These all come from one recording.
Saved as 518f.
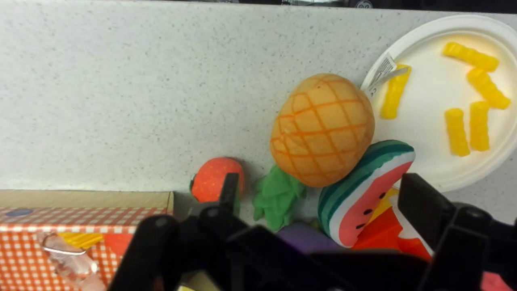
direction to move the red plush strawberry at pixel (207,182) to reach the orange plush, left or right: right
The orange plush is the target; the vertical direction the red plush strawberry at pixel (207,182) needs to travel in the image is up.
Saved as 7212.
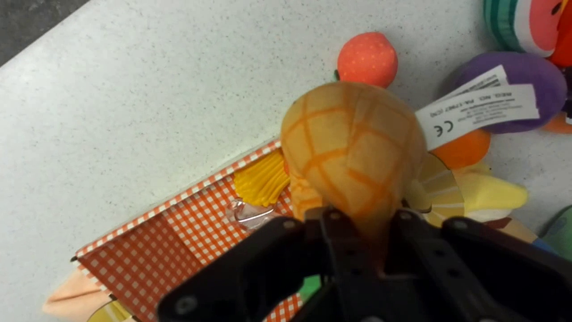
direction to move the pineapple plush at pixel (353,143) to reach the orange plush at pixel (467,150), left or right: right
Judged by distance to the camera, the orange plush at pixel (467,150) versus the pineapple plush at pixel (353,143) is farther.
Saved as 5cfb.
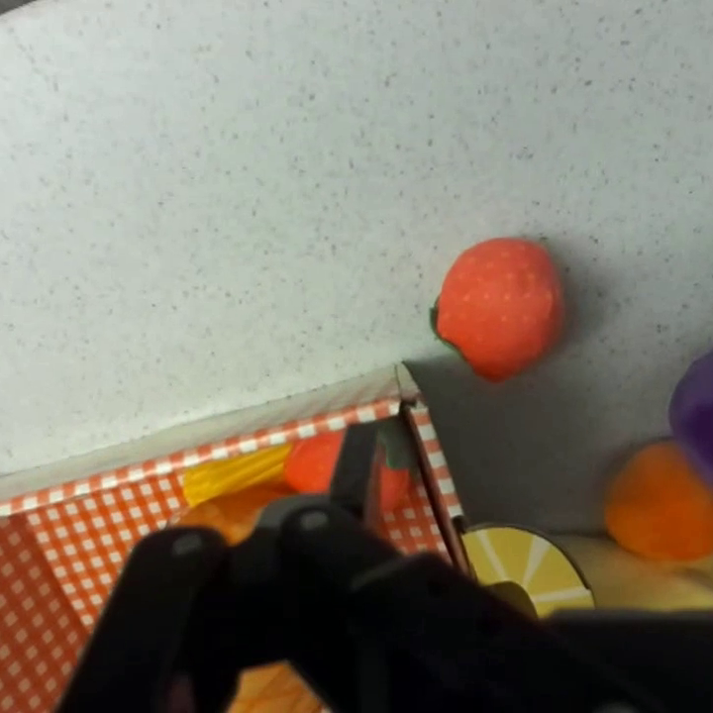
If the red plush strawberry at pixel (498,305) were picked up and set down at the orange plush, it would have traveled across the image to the right.
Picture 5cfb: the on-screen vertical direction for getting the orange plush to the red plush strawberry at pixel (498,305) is up
